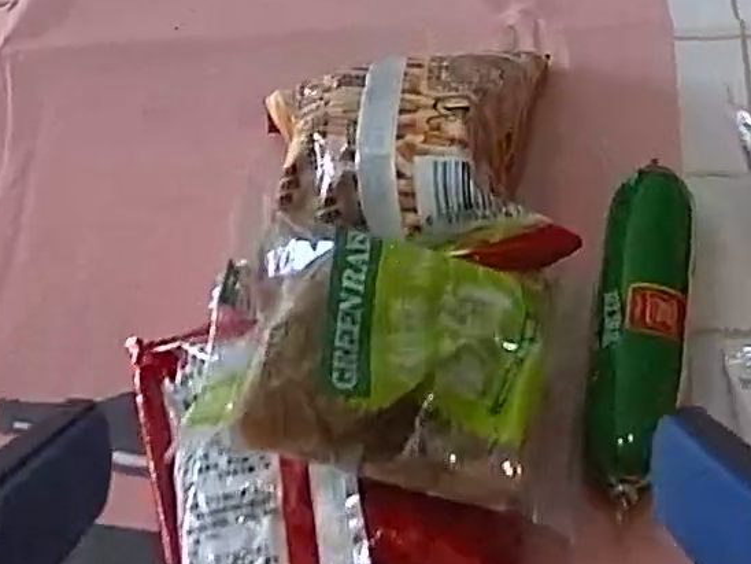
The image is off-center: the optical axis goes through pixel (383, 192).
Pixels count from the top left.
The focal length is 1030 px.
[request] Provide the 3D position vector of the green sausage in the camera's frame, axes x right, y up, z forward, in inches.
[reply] (2.3, -1.4, 9.0)
